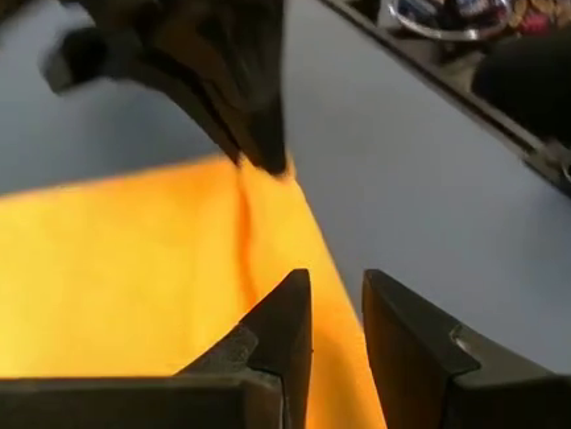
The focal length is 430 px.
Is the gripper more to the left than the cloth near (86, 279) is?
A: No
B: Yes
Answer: A
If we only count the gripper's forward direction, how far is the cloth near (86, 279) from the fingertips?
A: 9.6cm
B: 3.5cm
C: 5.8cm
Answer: C
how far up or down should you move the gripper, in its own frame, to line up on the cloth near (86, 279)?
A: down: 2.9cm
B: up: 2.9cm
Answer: A
